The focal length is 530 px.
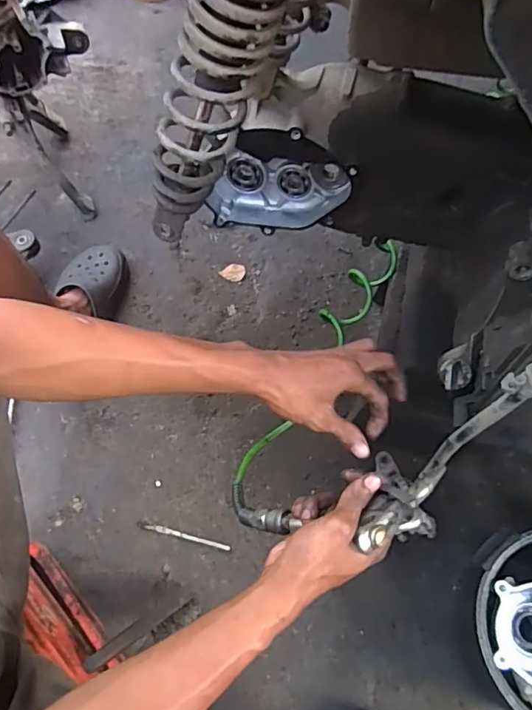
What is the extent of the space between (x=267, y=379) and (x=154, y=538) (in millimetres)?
470

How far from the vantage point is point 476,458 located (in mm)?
827

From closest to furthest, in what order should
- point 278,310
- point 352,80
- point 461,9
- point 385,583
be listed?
point 461,9
point 352,80
point 385,583
point 278,310

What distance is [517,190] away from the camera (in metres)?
0.572

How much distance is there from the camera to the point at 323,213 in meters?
0.664

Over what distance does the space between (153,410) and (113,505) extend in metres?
0.170

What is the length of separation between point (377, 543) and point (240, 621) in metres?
0.118

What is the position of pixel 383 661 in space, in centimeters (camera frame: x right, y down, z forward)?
(16.3, 43.4, 71.0)

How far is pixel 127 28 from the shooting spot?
55.10 inches

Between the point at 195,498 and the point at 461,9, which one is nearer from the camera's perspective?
the point at 461,9

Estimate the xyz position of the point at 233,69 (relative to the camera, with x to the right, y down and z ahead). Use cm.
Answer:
(-1.9, -16.3, 32.4)

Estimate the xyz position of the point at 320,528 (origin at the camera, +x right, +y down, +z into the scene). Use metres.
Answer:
(0.041, 0.137, 0.399)

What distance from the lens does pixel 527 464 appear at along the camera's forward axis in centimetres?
83.4

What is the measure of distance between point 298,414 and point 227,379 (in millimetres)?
69

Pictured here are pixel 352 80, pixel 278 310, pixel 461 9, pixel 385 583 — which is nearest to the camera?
pixel 461 9

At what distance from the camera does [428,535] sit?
729 millimetres

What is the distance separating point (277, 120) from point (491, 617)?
0.620 meters

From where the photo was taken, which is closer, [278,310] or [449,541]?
[449,541]

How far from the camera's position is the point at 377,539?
1.304 feet

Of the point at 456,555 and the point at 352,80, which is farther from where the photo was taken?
the point at 456,555

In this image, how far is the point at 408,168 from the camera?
1.925 ft

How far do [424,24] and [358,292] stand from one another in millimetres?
526

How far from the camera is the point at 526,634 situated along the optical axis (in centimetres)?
64.6
